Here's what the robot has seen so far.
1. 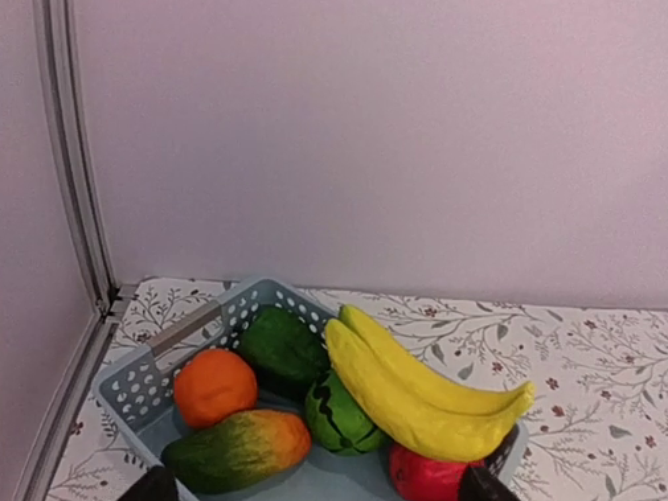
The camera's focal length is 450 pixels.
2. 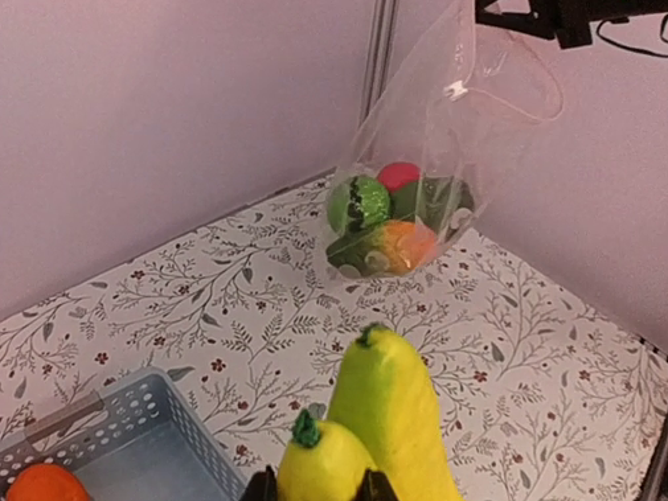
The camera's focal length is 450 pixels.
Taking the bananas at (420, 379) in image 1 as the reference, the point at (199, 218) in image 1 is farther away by 17 centimeters.
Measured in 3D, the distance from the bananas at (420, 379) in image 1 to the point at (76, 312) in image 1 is 42 centimeters.
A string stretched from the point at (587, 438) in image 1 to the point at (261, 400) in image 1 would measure 35 centimeters.
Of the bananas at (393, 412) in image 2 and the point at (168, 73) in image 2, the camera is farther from the point at (168, 73) in image 2.
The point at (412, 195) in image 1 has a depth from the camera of 50 centimeters.
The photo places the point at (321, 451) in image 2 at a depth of 8 centimeters.
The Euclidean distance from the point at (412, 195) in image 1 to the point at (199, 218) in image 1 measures 25 centimeters.
